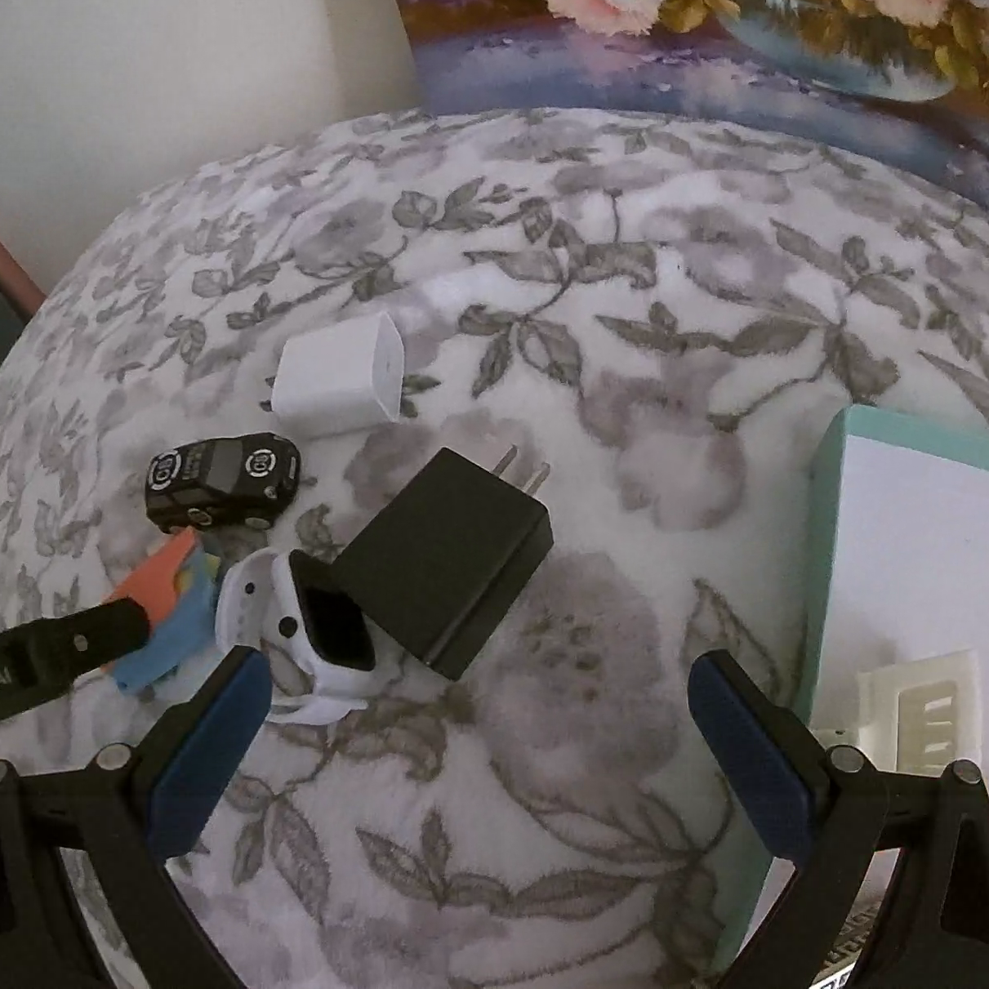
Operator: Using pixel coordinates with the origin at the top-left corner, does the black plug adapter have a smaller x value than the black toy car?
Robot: no
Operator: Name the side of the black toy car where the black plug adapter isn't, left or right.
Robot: left
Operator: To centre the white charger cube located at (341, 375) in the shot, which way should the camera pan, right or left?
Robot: left
